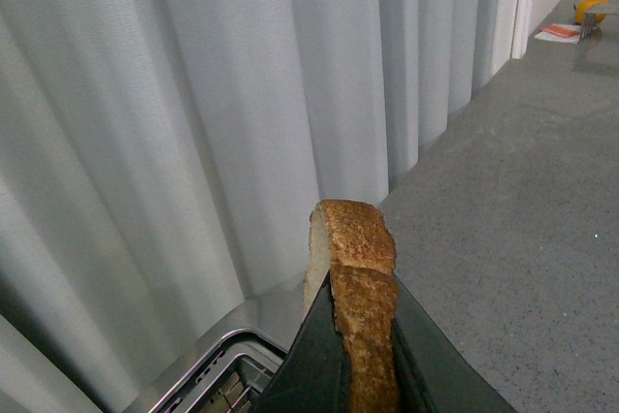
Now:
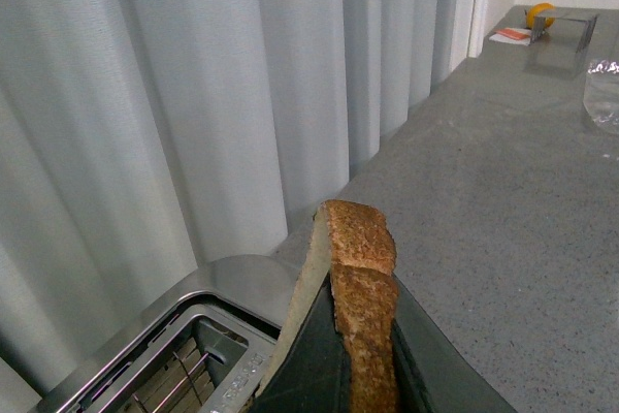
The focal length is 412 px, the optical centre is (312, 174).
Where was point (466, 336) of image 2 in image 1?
[507, 361]
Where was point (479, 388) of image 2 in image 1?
on the gripper
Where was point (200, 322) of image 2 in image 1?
[243, 360]
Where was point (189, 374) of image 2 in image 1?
[232, 407]
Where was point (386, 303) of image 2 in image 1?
on the gripper
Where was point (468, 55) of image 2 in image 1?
[512, 56]
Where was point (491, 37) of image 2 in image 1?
[537, 36]
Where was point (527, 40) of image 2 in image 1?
[576, 38]
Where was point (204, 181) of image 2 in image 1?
[245, 202]
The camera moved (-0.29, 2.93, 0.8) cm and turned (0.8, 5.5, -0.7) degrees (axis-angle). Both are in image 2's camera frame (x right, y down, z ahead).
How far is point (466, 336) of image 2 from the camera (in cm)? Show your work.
In image 1: (507, 361)
Lens distortion: small
With the camera's turn undone = (507, 361) rotated by (-0.8, -5.5, 0.7) degrees = (459, 363)
Shift in y = 363 − 336 = 27 px
Pixels from centre = 363 − 174 = 189 px
Depth = (focal length × move down − pixels from centre × move ahead) / shift = (412 × 2.93 − 189 × 0.8) / 27 = (1207.16 − 151.2) / 27 = 1055.96 / 27 = 39.1 cm
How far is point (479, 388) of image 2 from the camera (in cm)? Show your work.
In image 1: it moves with the camera, so can't triangulate
Depth ≈ 6.1 cm
